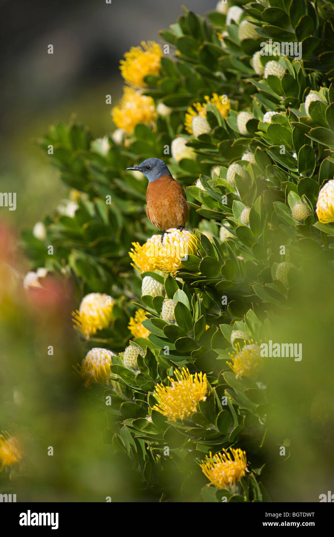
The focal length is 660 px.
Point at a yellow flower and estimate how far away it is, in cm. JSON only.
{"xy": [164, 251], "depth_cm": 80.3}
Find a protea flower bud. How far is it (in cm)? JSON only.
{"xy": [93, 313], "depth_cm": 99.9}
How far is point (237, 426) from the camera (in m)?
0.76
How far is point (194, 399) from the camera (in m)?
0.76
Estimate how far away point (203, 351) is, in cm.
80.2
